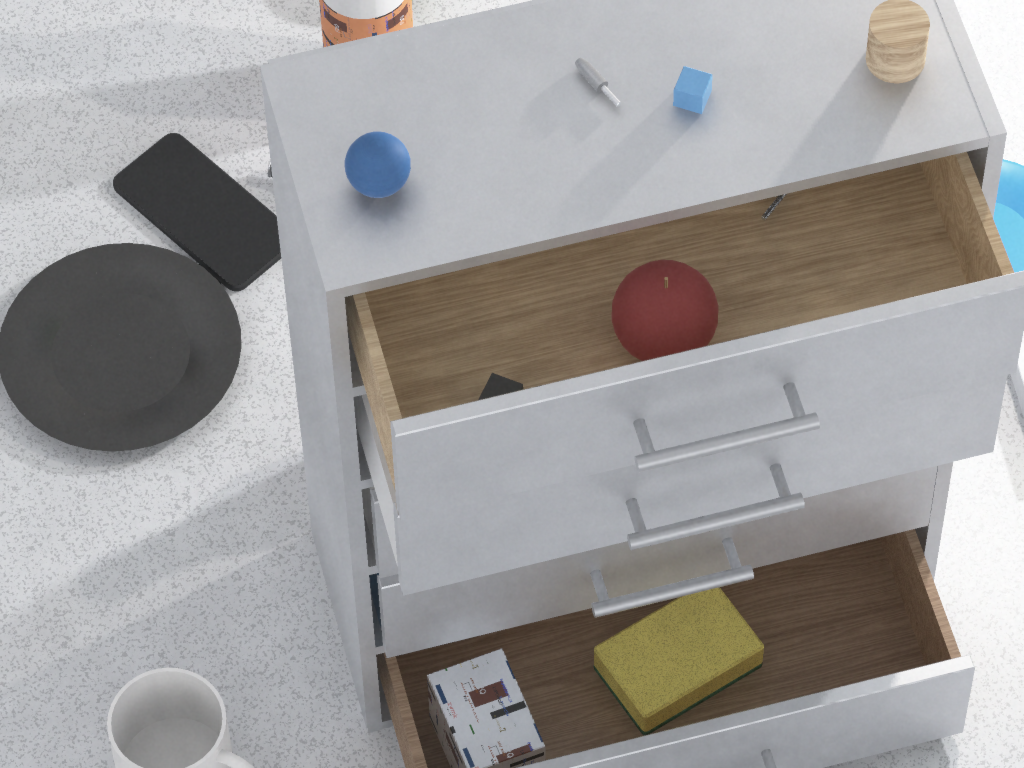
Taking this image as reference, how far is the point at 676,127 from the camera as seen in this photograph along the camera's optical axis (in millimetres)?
2687

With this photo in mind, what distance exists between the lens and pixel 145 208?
341.9 cm

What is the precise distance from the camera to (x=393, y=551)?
110.67 inches

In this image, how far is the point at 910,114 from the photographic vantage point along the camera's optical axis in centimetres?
269.0

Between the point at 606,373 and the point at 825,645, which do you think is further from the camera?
the point at 825,645

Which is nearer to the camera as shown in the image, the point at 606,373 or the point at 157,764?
the point at 606,373

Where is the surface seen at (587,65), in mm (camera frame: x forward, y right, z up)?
(2701, 50, 210)

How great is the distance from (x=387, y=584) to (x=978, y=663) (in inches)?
20.45

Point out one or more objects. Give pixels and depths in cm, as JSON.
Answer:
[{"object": "phone", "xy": [202, 211], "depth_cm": 341.6}, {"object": "plug", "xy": [595, 79], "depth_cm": 269.6}]

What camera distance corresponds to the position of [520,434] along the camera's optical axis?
262.6 centimetres

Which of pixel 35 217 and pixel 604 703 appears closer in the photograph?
pixel 604 703

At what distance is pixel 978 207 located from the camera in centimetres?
269.4

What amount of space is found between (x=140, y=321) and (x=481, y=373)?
0.693 m

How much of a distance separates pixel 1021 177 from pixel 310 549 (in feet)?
2.216

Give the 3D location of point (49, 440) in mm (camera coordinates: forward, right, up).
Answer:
(3315, -374, -46)

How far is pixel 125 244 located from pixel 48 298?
0.079 metres

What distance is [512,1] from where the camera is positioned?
3.533 metres

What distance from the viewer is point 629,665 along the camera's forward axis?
3150mm
